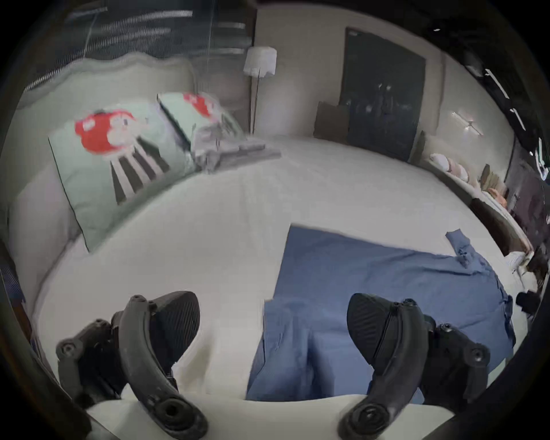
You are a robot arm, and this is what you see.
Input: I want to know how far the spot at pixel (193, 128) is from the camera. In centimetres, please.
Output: roughly 53.8 centimeters
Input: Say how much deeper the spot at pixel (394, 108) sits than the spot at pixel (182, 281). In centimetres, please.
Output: roughly 150.7 centimeters
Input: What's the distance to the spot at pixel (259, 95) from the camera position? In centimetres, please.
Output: roughly 203.4 centimeters
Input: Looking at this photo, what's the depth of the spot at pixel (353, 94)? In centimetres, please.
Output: roughly 179.3 centimeters
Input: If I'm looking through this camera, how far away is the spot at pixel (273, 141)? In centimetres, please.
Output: roughly 88.9 centimeters
